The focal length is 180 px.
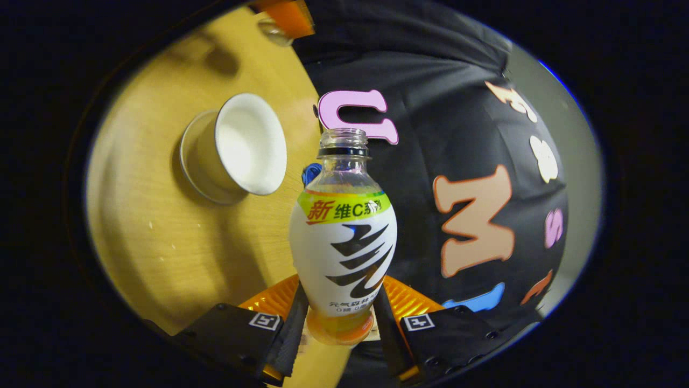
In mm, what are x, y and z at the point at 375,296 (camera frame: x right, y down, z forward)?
(21, 77, 100)

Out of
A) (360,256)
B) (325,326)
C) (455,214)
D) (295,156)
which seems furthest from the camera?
(455,214)

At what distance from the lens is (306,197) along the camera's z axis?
8.6cm

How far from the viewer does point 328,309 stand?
91 mm

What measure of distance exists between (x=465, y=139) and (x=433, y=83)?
0.436 meters

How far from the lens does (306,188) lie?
93 millimetres

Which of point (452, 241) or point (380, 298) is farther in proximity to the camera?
point (452, 241)

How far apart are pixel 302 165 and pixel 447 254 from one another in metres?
0.614

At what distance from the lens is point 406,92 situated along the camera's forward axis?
67.7cm

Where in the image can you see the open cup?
(237, 146)

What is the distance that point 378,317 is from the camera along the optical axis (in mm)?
82

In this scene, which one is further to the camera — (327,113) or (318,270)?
(327,113)

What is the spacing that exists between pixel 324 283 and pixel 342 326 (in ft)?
0.203

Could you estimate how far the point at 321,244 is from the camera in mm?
76

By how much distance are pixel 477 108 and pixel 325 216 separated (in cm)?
98.8

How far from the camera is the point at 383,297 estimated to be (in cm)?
9.5

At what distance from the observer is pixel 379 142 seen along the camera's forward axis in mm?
670

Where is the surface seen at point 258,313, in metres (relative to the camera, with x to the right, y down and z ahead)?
(-0.046, 0.069, 0.062)
